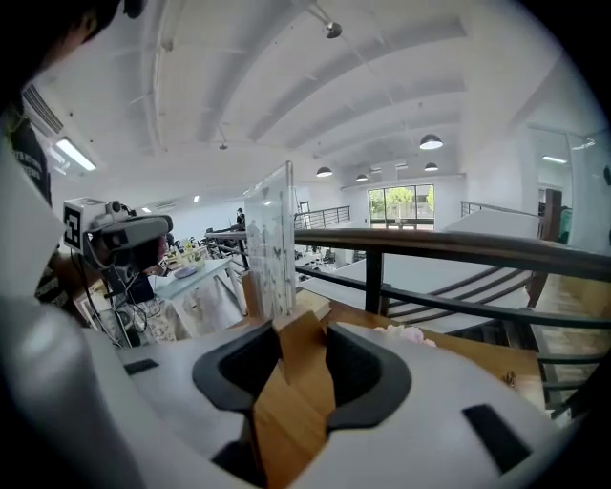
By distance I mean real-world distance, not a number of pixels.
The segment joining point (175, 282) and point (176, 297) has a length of 30.1cm.
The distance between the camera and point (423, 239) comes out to 34.1cm.
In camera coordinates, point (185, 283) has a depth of 97.0cm.
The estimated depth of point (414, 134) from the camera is 324.3cm.
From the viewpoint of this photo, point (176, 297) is 81.4cm away.
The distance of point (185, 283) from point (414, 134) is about 639.8cm.
